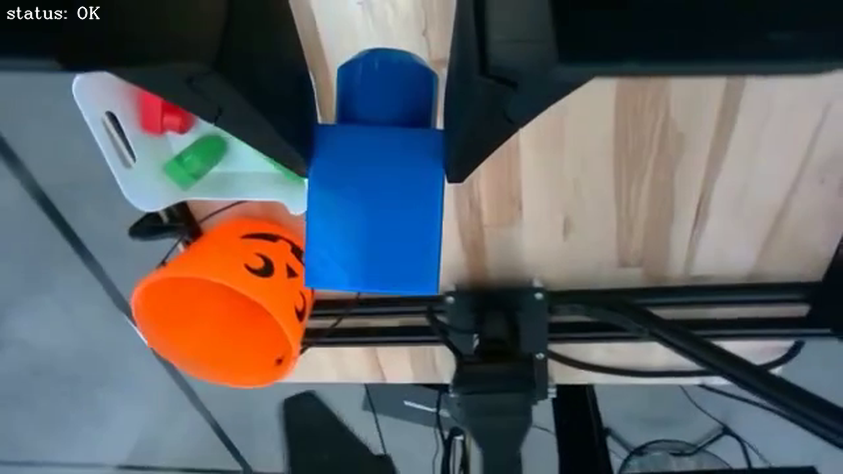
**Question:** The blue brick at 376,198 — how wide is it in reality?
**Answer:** Close to 3.0 cm.

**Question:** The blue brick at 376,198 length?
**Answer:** It's about 5.7 cm long.

